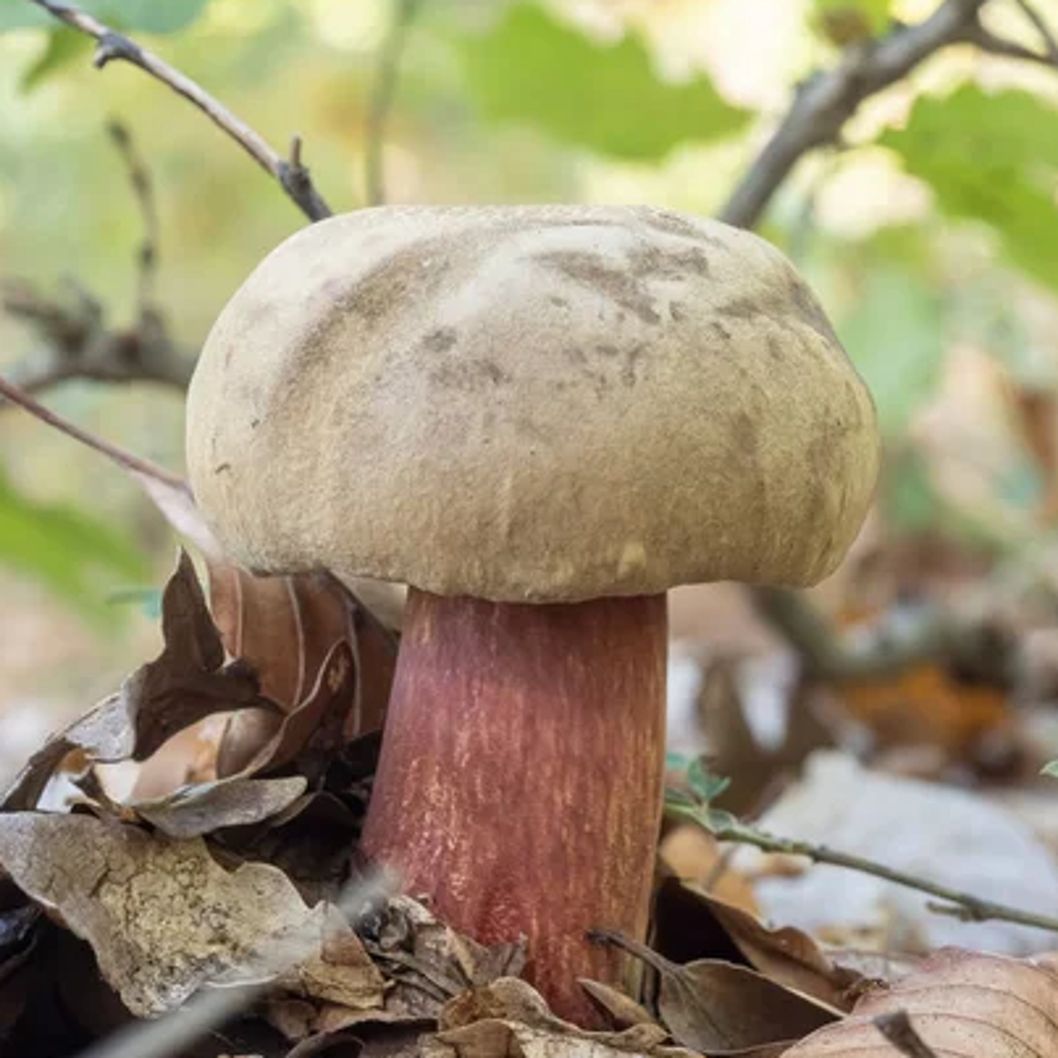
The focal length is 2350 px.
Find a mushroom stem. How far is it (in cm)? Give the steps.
Position in the image: (526, 773)
Edges: (515, 605), (557, 1014)
Span in pixels = √((557 − 515)² + (1014 − 605)²) = 411 px
Physical span ≈ 5.4 cm
Depth = focal length × physical span / span in pixels = 2350 × 5.4 / 411 = 30.9 cm
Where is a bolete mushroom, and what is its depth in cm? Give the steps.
Position in the image: (529, 515)
Edges: (521, 208), (560, 1012)
Span in pixels = √((560 − 521)² + (1012 − 208)²) = 805 px
Physical span ≈ 9.7 cm
Depth = focal length × physical span / span in pixels = 2350 × 9.7 / 805 = 28.3 cm
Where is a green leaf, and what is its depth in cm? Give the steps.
Position in the image: (589, 90)
Edges: (460, 51), (736, 129)
Span in pixels = √((736 − 460)² + (129 − 51)²) = 287 px
Physical span ≈ 6.4 cm
Depth = focal length × physical span / span in pixels = 2350 × 6.4 / 287 = 52.4 cm
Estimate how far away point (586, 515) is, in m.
0.273
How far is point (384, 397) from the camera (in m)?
0.276
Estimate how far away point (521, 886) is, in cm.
31.0
